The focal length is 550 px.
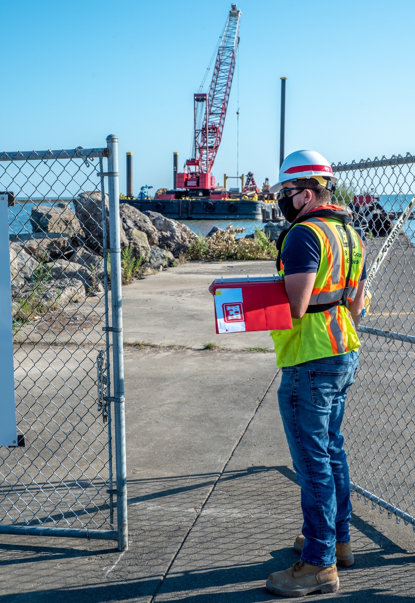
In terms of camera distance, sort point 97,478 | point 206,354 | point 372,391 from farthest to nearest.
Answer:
1. point 206,354
2. point 372,391
3. point 97,478

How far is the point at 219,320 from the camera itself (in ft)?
7.64

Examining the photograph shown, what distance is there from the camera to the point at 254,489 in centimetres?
350

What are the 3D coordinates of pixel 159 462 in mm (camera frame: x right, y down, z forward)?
(-337, 1140, 3863)

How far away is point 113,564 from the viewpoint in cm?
273

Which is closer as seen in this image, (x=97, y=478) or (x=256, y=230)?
(x=97, y=478)

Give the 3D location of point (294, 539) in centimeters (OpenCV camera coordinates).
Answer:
(47, 128, 295)

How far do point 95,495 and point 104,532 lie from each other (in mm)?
520

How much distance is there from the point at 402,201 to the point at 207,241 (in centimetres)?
1346

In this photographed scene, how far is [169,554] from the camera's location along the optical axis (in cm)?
281

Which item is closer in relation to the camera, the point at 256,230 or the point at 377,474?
the point at 377,474

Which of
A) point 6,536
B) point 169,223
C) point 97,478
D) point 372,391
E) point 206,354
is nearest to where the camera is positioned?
point 6,536

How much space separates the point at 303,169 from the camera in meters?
2.44

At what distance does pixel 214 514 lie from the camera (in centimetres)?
319

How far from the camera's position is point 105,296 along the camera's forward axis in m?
3.02

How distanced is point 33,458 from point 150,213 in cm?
1352

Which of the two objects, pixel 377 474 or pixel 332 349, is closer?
pixel 332 349

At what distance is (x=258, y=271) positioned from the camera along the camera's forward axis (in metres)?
13.3

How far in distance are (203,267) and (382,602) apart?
39.9ft

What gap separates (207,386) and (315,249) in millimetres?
3347

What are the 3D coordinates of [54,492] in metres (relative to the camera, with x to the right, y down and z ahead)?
(-0.97, 1.21, 3.45)

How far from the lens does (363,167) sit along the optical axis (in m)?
3.32

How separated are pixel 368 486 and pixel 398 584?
1.07 m
